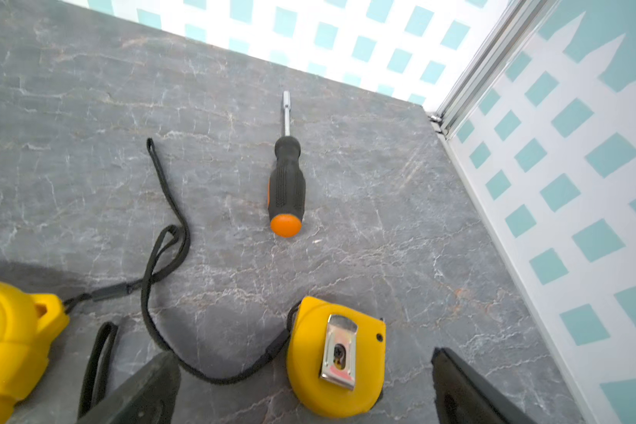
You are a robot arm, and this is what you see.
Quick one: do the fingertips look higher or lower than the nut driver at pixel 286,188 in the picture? Lower
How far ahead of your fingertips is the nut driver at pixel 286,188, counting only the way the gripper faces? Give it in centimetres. 12.0 centimetres
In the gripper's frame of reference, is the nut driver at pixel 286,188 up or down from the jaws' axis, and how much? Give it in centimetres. 2.4 centimetres up
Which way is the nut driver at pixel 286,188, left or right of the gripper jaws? Left
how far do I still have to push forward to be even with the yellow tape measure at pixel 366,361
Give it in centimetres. 3.6 centimetres
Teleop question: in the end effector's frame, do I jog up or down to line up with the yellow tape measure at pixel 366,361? Down
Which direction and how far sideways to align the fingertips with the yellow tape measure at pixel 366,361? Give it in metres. 0.035 metres right
